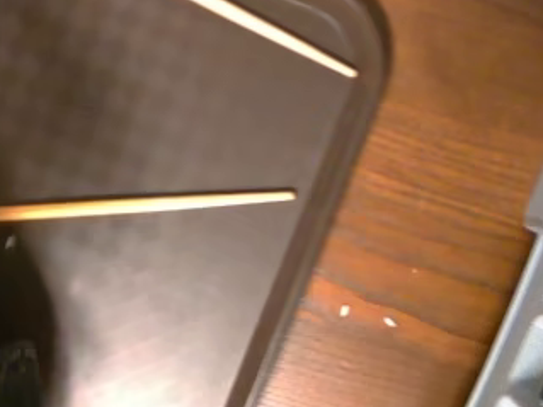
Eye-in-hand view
[request] Estimate the true distance between the spot at x=147, y=225 and the spot at x=55, y=53. (Unit: meters) Leave out the unit.
[reply] 0.109
[request] Quick one: depth of the spot at x=150, y=373? (Unit: meters) Leave out the unit.
[reply] 0.317
[request] How far from the camera would you say the spot at x=218, y=256 is? (Unit: meters) Leave out the unit.
[reply] 0.311
[request] Distance between the spot at x=320, y=11 and the spot at x=218, y=256 please
(Unit: meters) Leave out the unit.
[reply] 0.146
[request] the depth at the spot at x=55, y=53? (Unit: meters) Leave out the unit.
[reply] 0.314
[request] The spot at x=150, y=373 to the spot at x=109, y=212, how far? (Unit: meters) Leave out the unit.
[reply] 0.094
